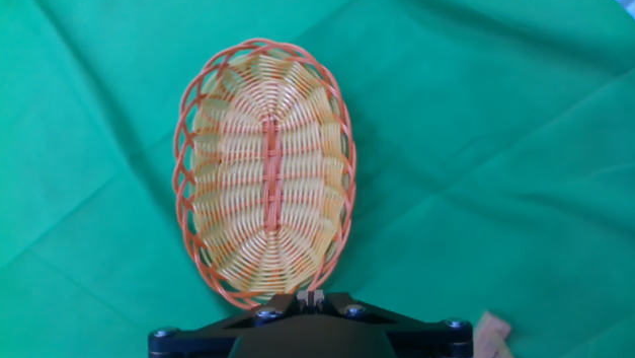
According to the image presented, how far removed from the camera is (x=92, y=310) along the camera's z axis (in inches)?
17.09

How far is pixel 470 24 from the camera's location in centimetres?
37.3

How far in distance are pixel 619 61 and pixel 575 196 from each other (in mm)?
112

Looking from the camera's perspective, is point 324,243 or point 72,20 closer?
point 324,243

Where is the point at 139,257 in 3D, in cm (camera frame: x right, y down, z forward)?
(-16.4, 7.2, 42.4)

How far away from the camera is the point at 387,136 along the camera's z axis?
39.0 cm

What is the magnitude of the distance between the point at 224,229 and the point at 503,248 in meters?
0.241

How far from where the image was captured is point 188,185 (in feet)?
1.285

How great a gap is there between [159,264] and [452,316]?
26.9 cm

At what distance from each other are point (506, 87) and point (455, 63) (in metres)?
0.046

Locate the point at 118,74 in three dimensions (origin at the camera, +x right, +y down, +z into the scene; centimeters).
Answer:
(-17.7, -9.3, 41.0)

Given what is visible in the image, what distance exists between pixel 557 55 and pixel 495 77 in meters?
0.050

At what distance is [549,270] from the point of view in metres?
0.393

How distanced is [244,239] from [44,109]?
0.726 feet

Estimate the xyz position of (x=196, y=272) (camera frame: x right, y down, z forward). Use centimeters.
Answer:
(-11.0, 8.5, 42.0)

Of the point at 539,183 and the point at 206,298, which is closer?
the point at 539,183

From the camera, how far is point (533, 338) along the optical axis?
0.399 m

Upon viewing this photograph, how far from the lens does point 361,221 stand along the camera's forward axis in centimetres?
40.1

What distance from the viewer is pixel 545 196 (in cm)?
38.4

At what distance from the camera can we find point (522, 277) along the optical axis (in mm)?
397

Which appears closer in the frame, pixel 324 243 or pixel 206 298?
pixel 324 243
